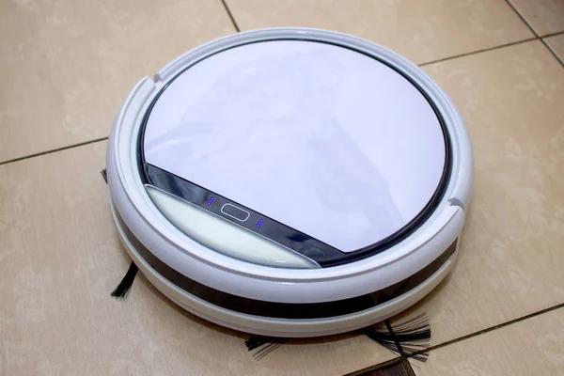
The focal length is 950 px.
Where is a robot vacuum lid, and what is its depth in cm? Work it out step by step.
Pixel: (301, 144)
Edge pixels: (146, 118), (447, 166)
Apparent size = sqrt((447 - 146)^2 + (166 - 118)^2) = 305 px
Physical size: about 26.0 cm
Distance = focal length * physical size / apparent size = 950 * 26.0 / 305 = 81.0 cm
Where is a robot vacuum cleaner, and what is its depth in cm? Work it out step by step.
Pixel: (289, 180)
Edge pixels: (109, 172), (470, 189)
Apparent size = sqrt((470 - 109)^2 + (189 - 172)^2) = 361 px
Physical size: about 29.9 cm
Distance = focal length * physical size / apparent size = 950 * 29.9 / 361 = 78.7 cm
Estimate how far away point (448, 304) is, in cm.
82.3
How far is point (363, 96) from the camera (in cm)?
84.1
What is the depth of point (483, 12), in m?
1.08
